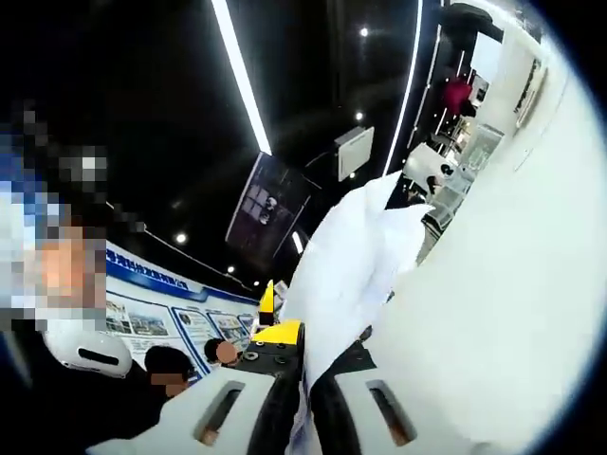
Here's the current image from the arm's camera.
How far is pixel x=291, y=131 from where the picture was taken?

2638 mm

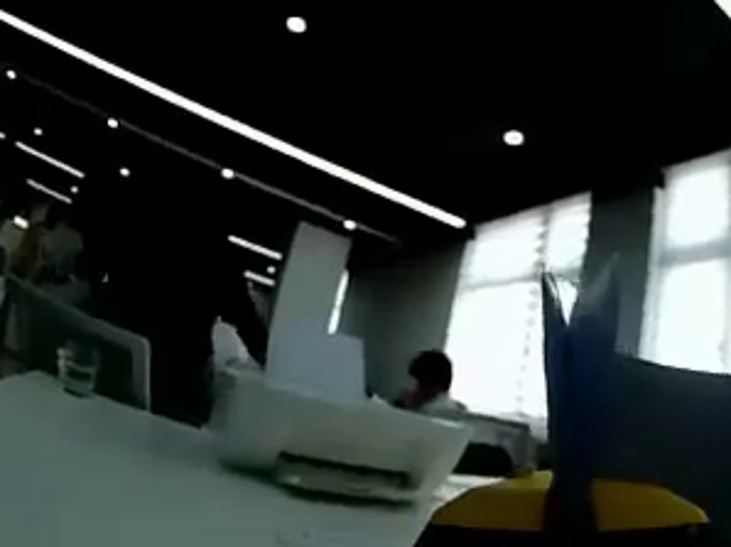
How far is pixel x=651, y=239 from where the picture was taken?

2976 mm

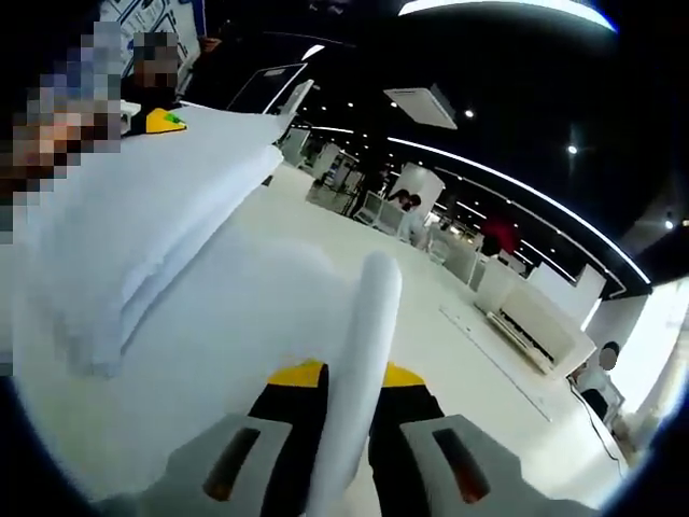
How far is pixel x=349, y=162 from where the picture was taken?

4581 mm

